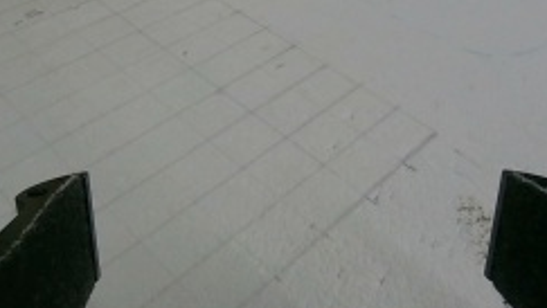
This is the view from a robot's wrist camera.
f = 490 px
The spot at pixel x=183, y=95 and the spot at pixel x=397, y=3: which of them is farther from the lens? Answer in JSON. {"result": "spot at pixel x=397, y=3"}
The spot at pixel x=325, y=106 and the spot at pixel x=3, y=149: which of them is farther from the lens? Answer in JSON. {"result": "spot at pixel x=325, y=106"}
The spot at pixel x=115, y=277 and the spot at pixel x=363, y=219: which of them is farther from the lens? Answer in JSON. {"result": "spot at pixel x=363, y=219"}
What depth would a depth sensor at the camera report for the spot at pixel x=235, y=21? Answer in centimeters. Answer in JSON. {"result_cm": 24.7}
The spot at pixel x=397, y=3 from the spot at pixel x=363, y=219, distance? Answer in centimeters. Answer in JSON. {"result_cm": 14.8}
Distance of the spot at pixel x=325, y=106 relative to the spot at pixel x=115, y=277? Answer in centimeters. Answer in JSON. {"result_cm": 11.0}
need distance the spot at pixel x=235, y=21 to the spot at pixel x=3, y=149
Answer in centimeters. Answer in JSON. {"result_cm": 12.5}
